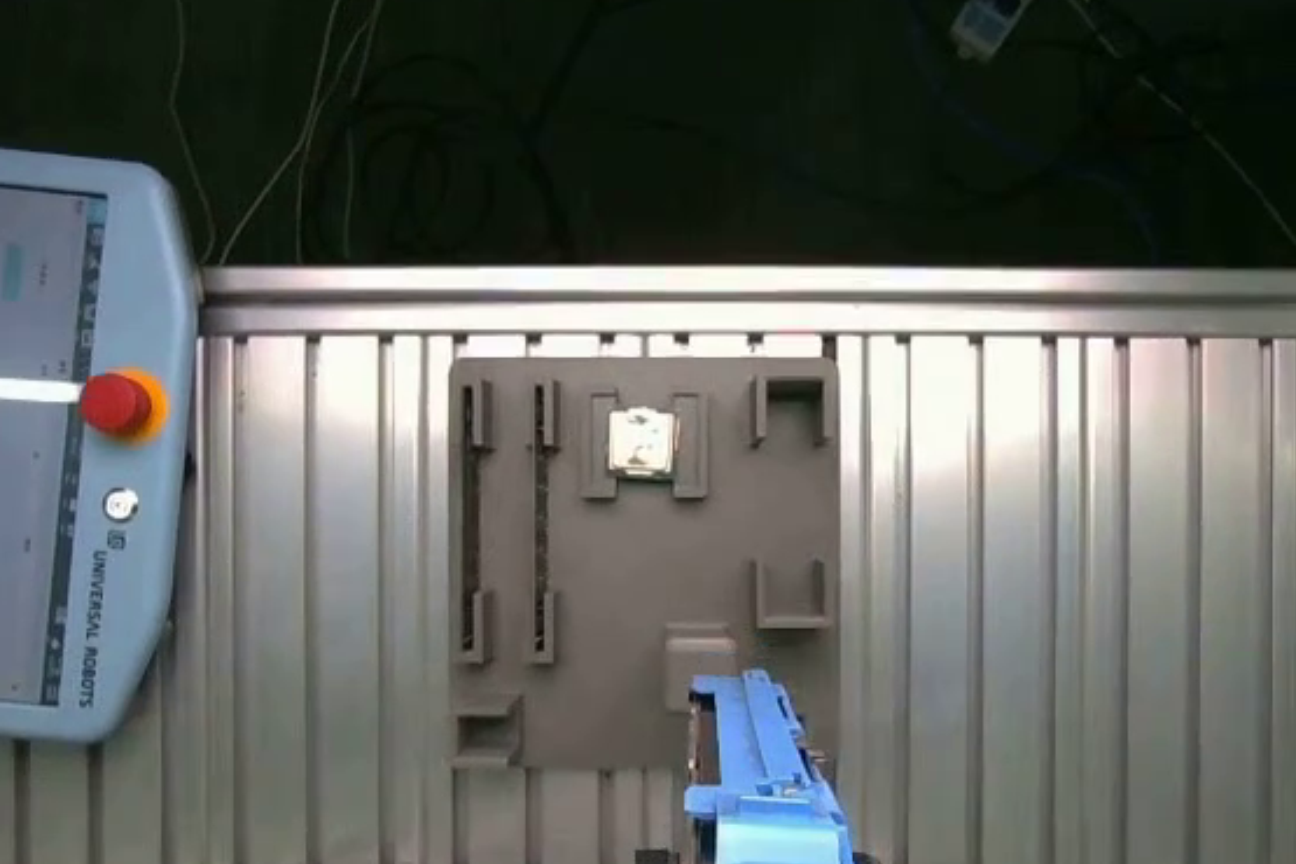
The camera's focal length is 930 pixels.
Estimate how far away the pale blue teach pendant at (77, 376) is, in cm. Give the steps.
Physical size ≈ 29.5 cm
Opposite edges: (77, 157), (77, 741)
Apparent size = 741 - 157 = 584 px
Depth = focal length · physical size / apparent size = 930 · 29.5 / 584 = 47.0 cm
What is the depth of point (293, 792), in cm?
50.0
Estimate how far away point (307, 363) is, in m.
0.50
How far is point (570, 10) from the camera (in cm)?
133.1
